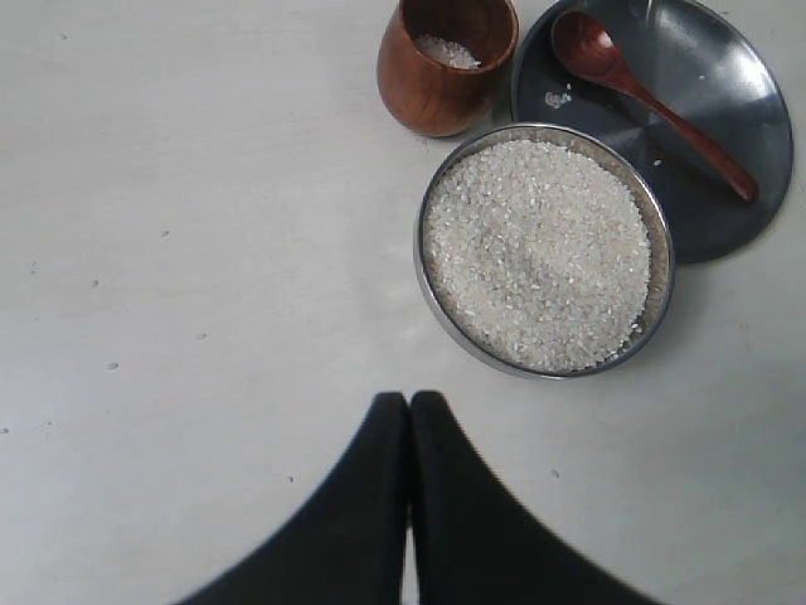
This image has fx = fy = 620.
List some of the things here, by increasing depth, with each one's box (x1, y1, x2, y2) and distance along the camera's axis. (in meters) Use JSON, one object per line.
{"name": "metal bowl of rice", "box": [416, 124, 675, 378], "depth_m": 0.331}
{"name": "brown wooden cup", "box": [377, 0, 519, 136], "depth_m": 0.342}
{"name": "red wooden spoon", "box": [552, 10, 758, 202], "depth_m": 0.420}
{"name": "dark gray plate", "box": [511, 0, 793, 263], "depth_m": 0.444}

